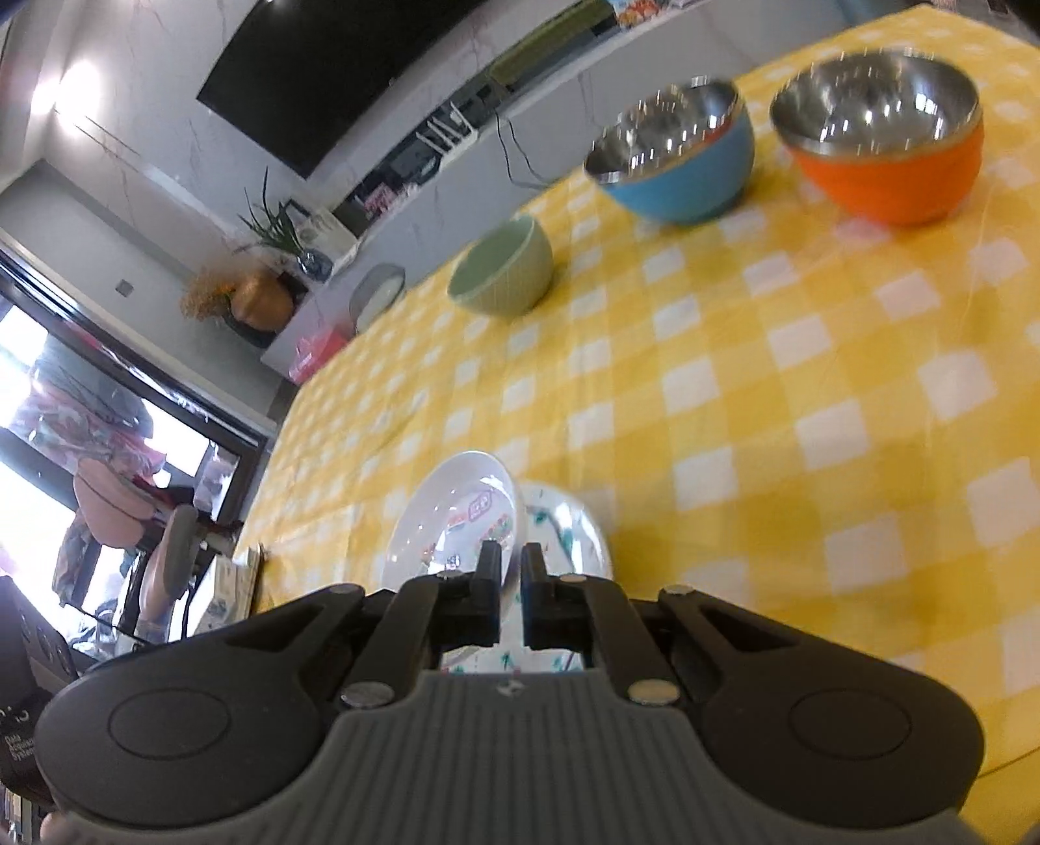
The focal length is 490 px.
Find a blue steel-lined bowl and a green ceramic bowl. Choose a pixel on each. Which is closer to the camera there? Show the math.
Blue steel-lined bowl: at (676, 160), depth ≈ 23.7 cm
Green ceramic bowl: at (507, 271), depth ≈ 34.6 cm
Depths: 23.7 < 34.6
Answer: blue steel-lined bowl
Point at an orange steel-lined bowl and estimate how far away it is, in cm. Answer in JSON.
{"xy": [883, 174], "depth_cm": 14.2}
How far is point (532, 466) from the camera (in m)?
0.297
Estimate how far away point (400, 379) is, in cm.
50.9
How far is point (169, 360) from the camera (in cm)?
212.2
